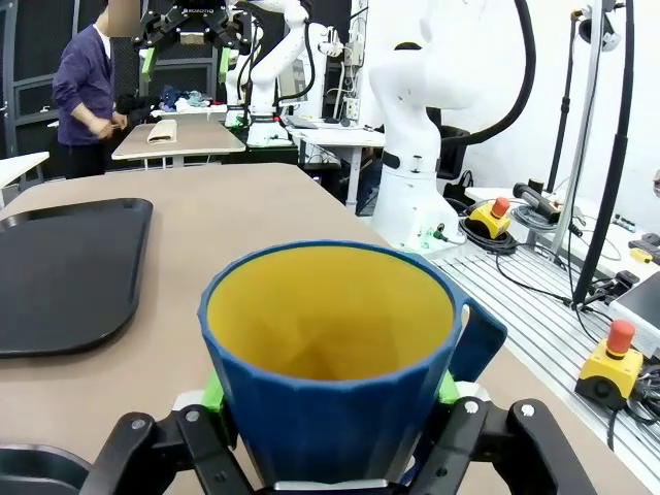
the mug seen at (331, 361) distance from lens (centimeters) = 14.7
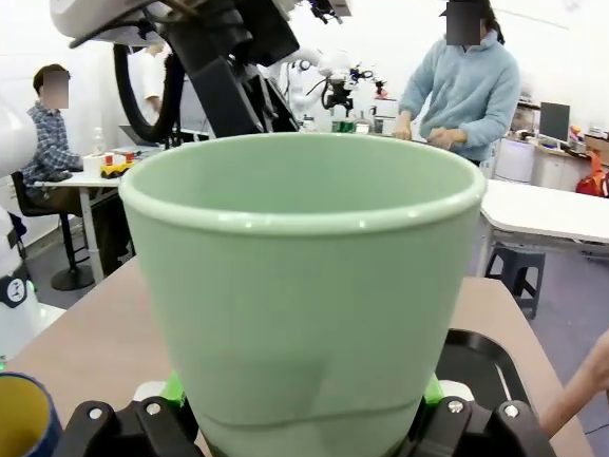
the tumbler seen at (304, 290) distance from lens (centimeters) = 5.8
